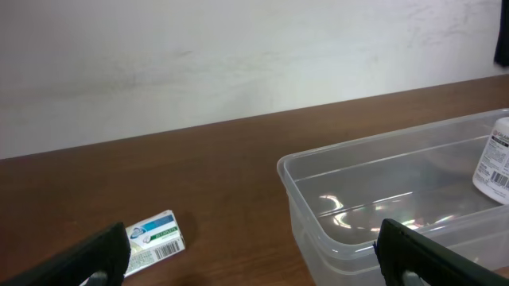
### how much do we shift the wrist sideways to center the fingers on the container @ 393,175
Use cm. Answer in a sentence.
The lateral move that lines the hand up with the container @ 393,175 is 17 centimetres to the right.

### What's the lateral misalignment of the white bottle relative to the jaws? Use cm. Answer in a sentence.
The side-to-side move that centers the gripper on the white bottle is 29 centimetres to the right.

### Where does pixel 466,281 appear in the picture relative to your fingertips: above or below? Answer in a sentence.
In the picture, pixel 466,281 is below the fingertips.

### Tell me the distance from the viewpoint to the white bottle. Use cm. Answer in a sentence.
The white bottle sits 32 centimetres from the camera.

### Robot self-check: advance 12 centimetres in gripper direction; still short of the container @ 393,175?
yes

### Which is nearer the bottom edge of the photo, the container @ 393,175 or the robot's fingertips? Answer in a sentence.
The robot's fingertips are nearer the bottom of the photo than the container @ 393,175.

